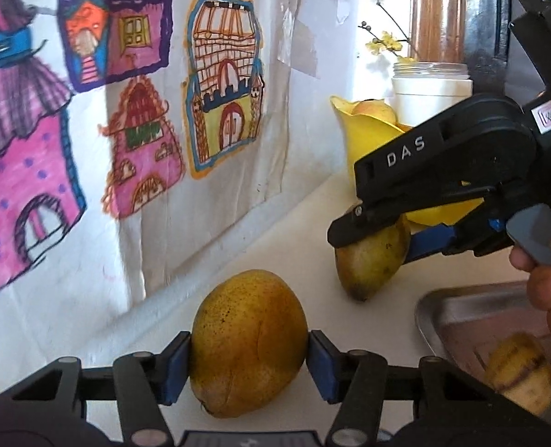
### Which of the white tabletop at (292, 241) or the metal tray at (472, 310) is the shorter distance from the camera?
metal tray

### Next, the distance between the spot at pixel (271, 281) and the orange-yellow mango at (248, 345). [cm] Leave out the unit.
3.1

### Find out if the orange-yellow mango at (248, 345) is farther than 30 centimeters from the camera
no

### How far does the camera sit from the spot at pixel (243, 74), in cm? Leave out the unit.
19.6

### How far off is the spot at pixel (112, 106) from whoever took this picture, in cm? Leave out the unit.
11.7

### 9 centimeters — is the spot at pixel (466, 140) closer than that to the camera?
no

